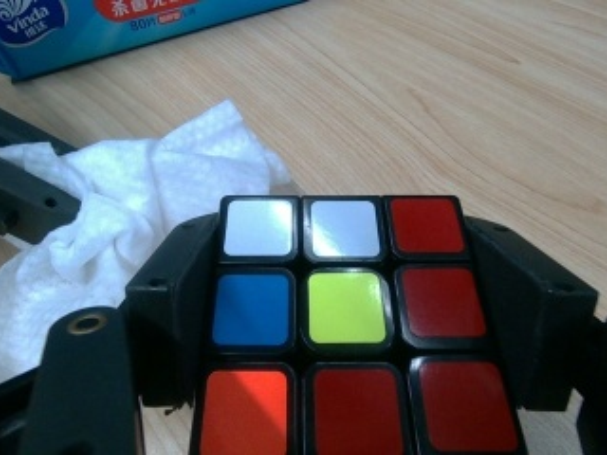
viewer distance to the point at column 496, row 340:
0.076 m
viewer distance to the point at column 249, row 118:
0.196 m
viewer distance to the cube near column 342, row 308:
0.080 m
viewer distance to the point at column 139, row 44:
0.227 m
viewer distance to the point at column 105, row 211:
0.112 m
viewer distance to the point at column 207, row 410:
0.067 m
